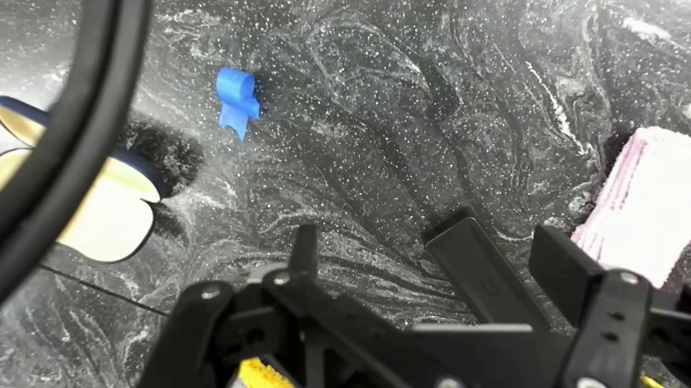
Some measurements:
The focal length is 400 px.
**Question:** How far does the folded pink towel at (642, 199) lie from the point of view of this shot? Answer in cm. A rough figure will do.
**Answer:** Approx. 30 centimetres.

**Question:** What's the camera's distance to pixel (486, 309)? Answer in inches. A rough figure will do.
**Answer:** Approx. 14 inches.

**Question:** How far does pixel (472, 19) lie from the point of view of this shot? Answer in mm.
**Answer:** Approx. 306 millimetres.

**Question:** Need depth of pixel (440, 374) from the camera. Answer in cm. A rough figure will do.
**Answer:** Approx. 7 centimetres.

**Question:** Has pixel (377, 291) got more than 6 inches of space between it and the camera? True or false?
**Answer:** True.

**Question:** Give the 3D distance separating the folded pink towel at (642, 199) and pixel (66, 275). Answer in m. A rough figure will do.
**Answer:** Approx. 0.53 metres.

